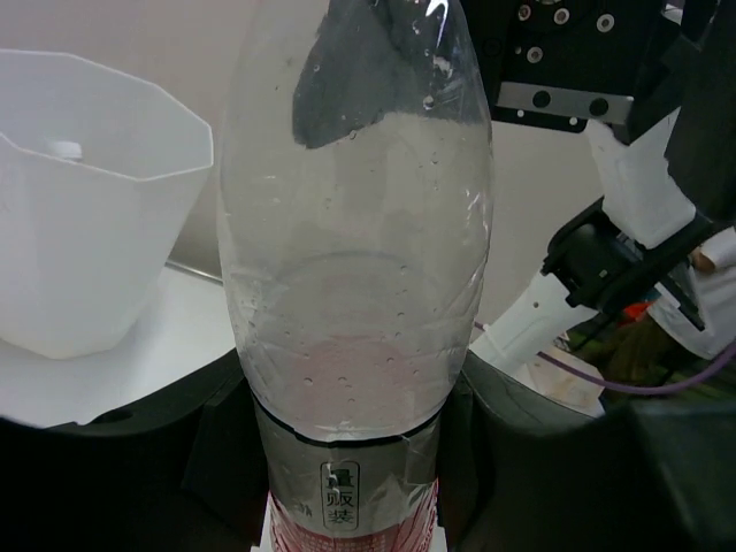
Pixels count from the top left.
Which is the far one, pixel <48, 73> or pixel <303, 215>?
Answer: My answer is pixel <48, 73>.
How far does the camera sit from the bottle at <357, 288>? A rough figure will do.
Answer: Estimated at 0.08 metres.
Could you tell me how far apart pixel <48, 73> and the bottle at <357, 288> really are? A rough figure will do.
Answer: I'd say 0.56 metres.
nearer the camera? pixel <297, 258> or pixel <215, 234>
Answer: Pixel <297, 258>, it seems.
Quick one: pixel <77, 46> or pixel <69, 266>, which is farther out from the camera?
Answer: Pixel <77, 46> is deeper.
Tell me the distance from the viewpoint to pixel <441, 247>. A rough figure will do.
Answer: It's 0.08 metres away.
